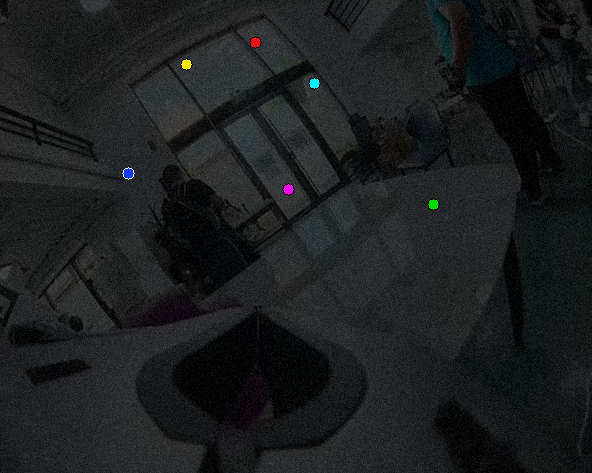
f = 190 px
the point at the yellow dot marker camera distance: 2.65 m
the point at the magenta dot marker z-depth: 3.76 m
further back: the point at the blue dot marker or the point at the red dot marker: The point at the red dot marker
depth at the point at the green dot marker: 0.40 m
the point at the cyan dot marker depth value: 3.59 m
